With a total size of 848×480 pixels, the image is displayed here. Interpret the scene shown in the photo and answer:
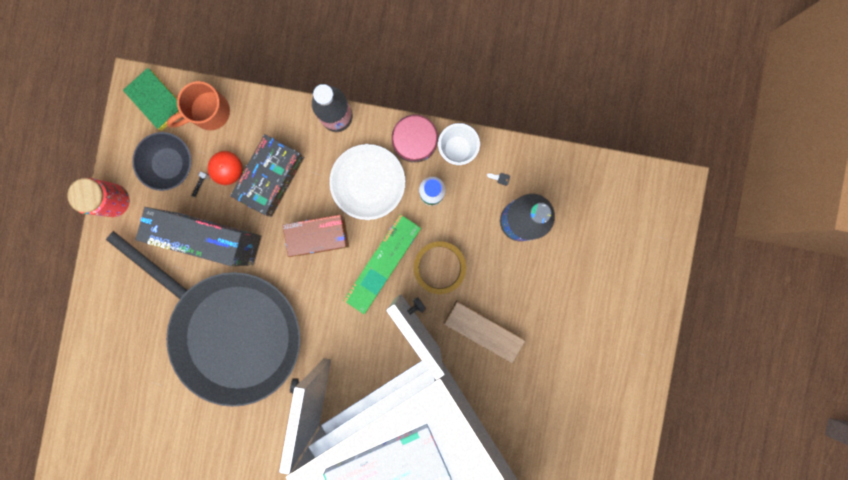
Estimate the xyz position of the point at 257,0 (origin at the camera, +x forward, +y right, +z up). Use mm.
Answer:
(2532, -456, 656)

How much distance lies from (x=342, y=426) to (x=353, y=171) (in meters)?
0.473

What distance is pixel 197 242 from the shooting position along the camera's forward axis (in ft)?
4.934

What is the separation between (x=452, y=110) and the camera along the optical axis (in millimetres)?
2526

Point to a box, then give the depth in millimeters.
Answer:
[382,264], 1663 millimeters

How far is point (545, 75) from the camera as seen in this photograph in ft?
8.294

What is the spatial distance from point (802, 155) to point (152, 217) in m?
1.477

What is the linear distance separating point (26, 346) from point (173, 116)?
3.965 ft

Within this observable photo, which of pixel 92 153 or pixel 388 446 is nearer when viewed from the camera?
pixel 388 446

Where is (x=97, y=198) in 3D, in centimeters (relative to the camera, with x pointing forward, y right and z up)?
(155.2, -54.8, 7.0)

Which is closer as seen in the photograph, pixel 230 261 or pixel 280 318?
pixel 230 261

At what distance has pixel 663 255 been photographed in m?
1.701

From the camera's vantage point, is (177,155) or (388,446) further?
(177,155)

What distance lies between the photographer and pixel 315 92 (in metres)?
1.475

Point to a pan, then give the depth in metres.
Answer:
(226, 333), 1.694 metres

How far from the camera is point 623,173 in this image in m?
1.704

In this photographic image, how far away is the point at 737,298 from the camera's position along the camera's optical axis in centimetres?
251.7

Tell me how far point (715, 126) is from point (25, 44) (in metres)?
1.901

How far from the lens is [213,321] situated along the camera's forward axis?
169.5 cm
